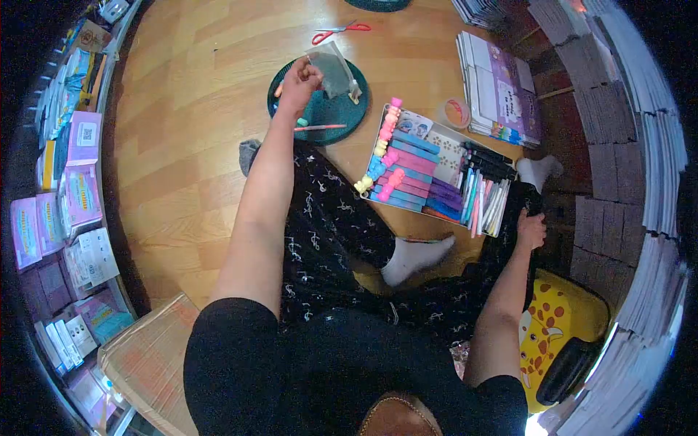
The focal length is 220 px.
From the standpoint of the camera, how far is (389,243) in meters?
0.511

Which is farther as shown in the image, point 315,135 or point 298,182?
point 315,135

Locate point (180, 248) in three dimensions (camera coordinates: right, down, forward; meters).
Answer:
(-0.528, 0.082, 0.535)

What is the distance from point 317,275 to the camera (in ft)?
1.364

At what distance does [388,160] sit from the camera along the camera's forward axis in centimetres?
45.4

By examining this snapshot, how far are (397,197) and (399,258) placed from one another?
0.475 ft

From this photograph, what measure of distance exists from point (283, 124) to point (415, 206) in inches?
12.92

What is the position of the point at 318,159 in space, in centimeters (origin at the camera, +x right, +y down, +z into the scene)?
(-6.4, -11.9, 41.6)

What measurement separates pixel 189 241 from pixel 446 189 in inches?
28.50

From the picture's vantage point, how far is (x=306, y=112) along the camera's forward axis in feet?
1.614

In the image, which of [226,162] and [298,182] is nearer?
[298,182]

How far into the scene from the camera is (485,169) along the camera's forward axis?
49.5 cm

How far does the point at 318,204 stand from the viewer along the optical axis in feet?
1.328

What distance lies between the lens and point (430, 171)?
0.512 meters

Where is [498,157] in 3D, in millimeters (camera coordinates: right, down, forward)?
(391, -170, 487)

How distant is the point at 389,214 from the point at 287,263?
28.5cm

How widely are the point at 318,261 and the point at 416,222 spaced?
29.2cm

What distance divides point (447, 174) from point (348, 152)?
0.894 ft

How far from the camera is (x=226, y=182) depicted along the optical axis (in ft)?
1.737

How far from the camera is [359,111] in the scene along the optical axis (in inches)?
19.90
